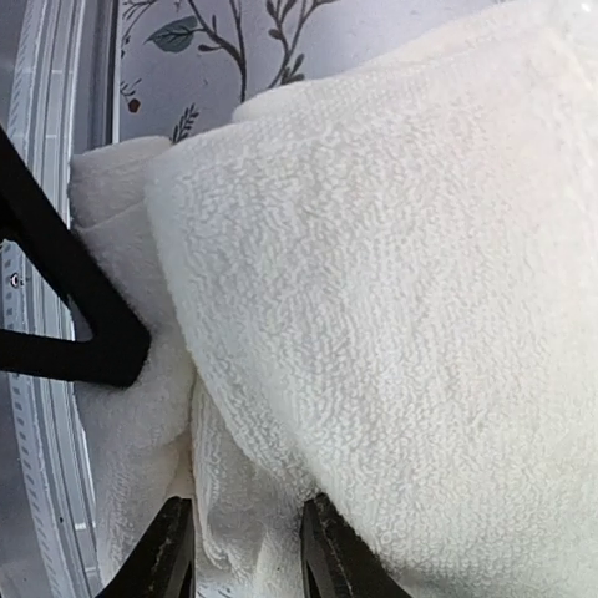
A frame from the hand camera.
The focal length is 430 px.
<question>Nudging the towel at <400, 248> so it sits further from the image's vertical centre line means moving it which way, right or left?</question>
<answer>Right</answer>
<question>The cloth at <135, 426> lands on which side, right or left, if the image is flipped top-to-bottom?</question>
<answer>Left</answer>
